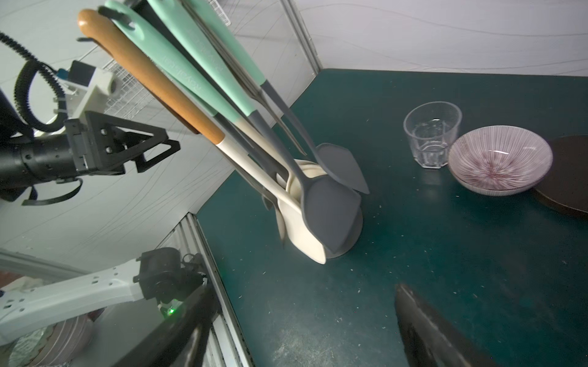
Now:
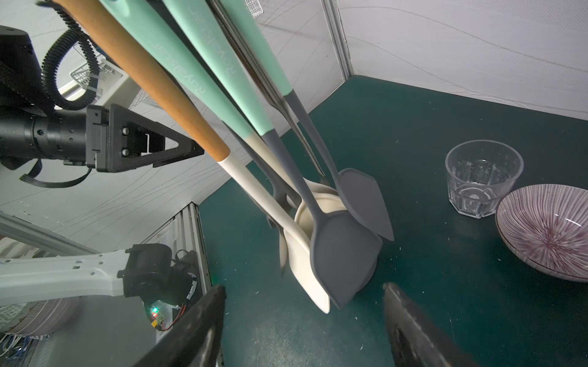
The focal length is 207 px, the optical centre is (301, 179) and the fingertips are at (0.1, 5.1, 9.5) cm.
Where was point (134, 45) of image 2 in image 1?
[145, 62]
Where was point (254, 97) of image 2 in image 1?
[237, 87]
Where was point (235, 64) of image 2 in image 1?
[221, 63]
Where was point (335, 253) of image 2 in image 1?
[322, 210]
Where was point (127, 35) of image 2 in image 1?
[142, 53]
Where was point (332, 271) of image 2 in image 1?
[322, 224]
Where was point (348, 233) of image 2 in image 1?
[331, 192]
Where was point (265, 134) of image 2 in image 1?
[251, 116]
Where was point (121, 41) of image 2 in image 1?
[137, 58]
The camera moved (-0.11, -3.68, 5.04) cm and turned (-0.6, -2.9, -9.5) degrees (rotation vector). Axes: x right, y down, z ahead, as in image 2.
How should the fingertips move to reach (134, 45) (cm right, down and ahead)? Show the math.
Match in image 1: (145, 62)
Lens distortion: small
Corrected for the turn = (145, 62) rotated by (0.6, 2.9, 9.5) degrees = (181, 40)
Shift in x = 181 - 134 = 47 px
Pixels from centre = 181 - 301 = -120 px
Depth = (focal length * move right - pixels from centre * move ahead) / shift = (207 * (-0.11) - (-120) * 5.04) / 47 = (-22.77 - (-604.8)) / 47 = 582.03 / 47 = 12.4 cm
Right of the camera ~ -10.1 cm
Down from the camera ~ -7.5 cm
Offset = (right, down, depth) - fingertips = (-10.1, -7.5, 12.4) - (0.1, 5.1, 9.5) = (-10.2, -12.6, 2.9) cm
Would closing now pinch that exact spot? no
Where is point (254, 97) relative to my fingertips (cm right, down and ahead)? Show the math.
Match in image 1: (237, 87)
Lens distortion: small, but non-square pixels can throw off triangulation
Depth ~ 14.1 cm
Right of the camera ~ -3.2 cm
Down from the camera ~ -5.2 cm
Offset = (right, down, depth) - fingertips = (-3.2, -5.2, 14.1) - (0.1, 5.1, 9.5) = (-3.3, -10.3, 4.6) cm
Would closing now pinch that exact spot? no
